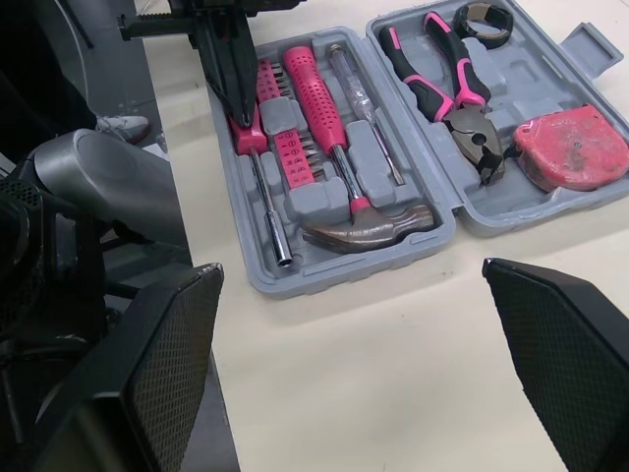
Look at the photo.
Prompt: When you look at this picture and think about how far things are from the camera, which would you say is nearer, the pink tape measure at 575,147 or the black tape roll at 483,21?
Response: The pink tape measure, I think.

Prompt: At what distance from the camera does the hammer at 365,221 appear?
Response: It's 22.3 centimeters away.

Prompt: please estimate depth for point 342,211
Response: 23.3 centimeters, roughly.

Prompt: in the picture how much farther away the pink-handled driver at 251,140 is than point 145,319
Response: 18.5 centimeters.

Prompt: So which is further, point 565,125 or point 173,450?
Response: That's point 565,125.

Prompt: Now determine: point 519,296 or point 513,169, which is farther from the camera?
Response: Point 513,169 is further away.

